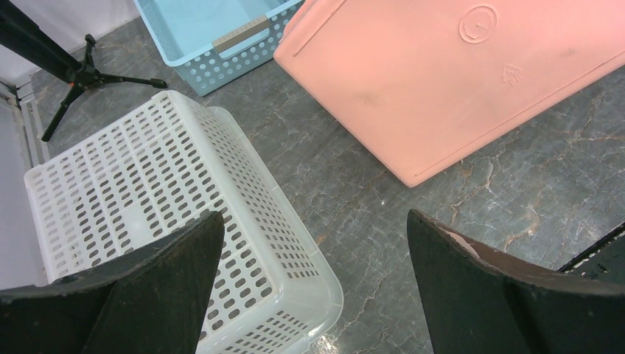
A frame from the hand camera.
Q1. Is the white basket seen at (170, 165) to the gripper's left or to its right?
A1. Left.

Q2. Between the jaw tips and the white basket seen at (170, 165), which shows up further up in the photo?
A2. The white basket seen at (170, 165).

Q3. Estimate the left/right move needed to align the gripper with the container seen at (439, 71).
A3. Right 101 millimetres.

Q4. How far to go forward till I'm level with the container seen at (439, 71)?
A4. About 146 millimetres.

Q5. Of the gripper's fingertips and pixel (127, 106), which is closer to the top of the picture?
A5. Pixel (127, 106).

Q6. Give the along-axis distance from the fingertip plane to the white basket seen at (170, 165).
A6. About 136 millimetres.

